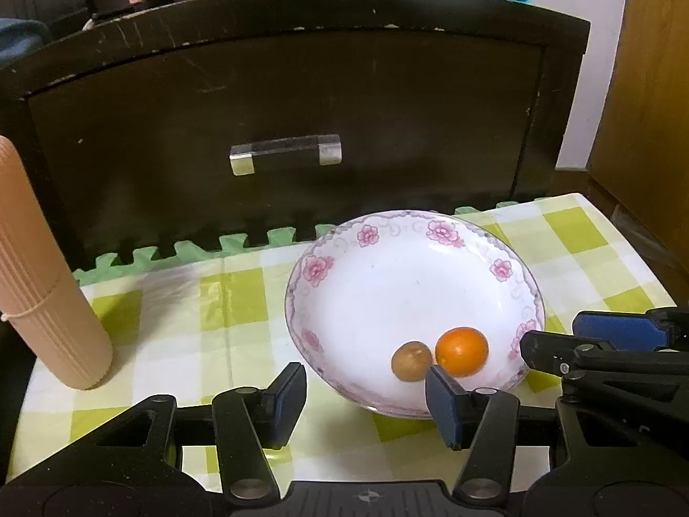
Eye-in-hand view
How far away from the viewer does the small orange fruit near <461, 348> sit? 237 mm
In the real world, how wide is the small orange fruit near <461, 348>? 34 mm
